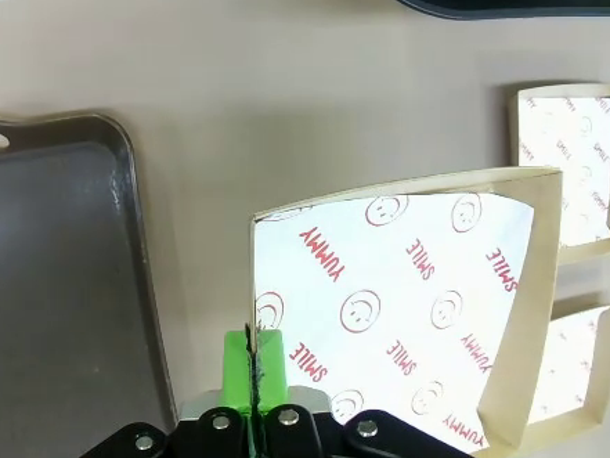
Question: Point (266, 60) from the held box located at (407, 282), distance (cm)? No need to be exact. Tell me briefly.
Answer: Roughly 24 centimetres.

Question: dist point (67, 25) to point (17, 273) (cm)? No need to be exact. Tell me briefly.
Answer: Just about 20 centimetres.

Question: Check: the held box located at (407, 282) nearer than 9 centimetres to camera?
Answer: No

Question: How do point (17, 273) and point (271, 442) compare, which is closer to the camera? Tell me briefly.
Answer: Point (271, 442) is nearer.

